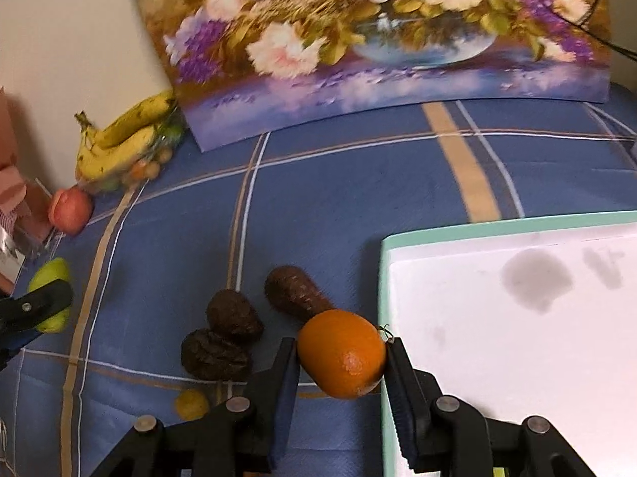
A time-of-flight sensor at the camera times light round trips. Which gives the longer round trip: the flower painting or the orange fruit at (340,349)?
the flower painting

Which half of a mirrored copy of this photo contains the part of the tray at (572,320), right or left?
left

